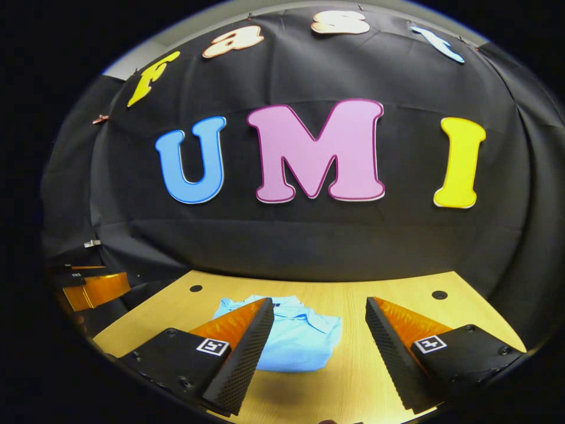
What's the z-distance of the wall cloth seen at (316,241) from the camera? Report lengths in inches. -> It's about 20.8 in away.
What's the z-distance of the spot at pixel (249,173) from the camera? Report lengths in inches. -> It's about 19.6 in away.
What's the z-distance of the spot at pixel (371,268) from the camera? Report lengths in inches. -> It's about 20.4 in away.
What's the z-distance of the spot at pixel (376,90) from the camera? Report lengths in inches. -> It's about 13.5 in away.
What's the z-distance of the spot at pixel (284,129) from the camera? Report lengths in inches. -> It's about 17.2 in away.
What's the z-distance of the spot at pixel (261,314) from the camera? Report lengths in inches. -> It's about 4.4 in away.
